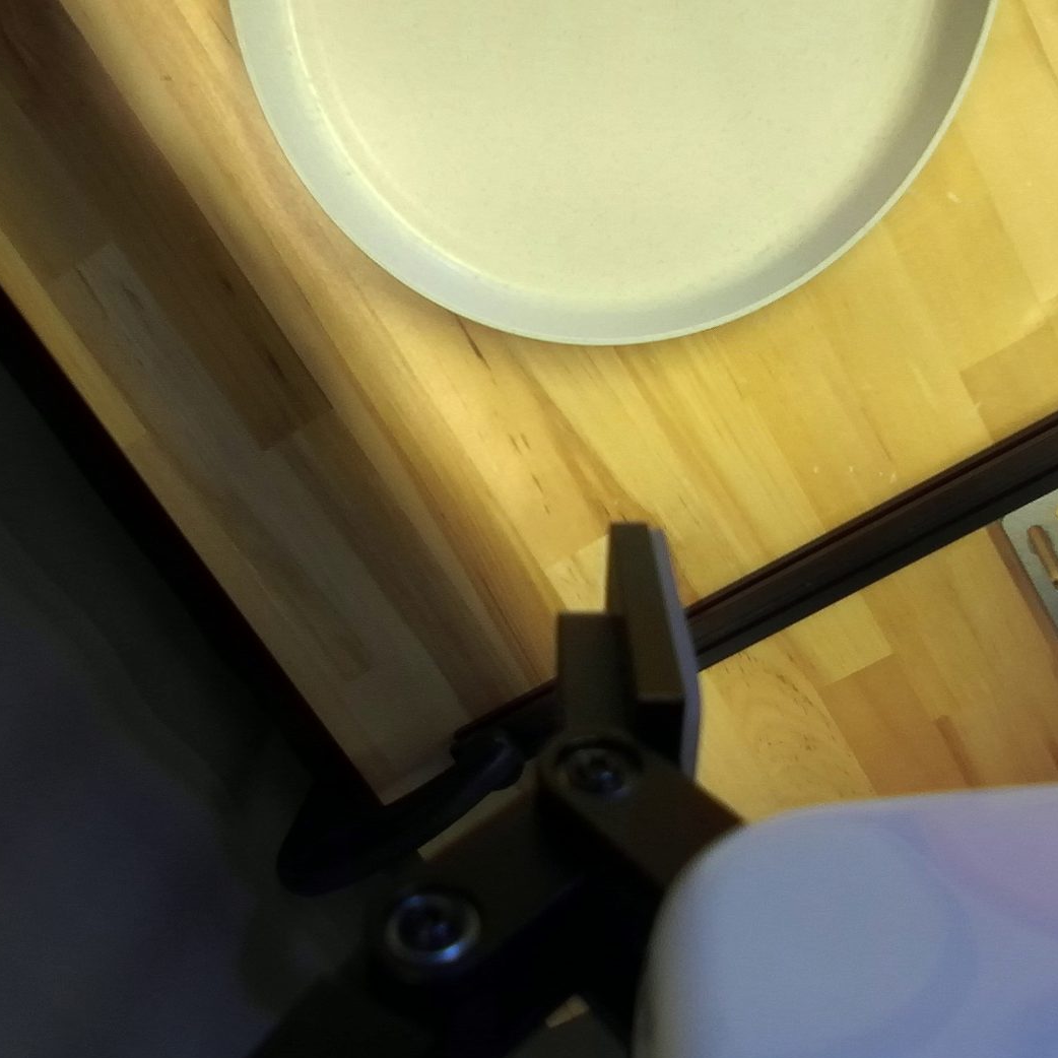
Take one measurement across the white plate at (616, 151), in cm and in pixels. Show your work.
Real size ≈ 21.3 cm
Opposite edges: (298, 172), (917, 172)
Size in the image = 917 - 298 = 619 px
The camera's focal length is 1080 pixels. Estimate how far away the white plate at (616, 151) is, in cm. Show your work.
Depth = focal length · real size / size in the image = 1080 · 21.3 / 619 = 37.2 cm
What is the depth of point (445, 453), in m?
0.425
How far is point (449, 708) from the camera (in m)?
0.464
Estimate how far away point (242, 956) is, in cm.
46.3
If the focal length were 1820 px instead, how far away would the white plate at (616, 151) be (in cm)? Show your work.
Depth = focal length · real size / size in the image = 1820 · 21.3 / 619 = 62.6 cm
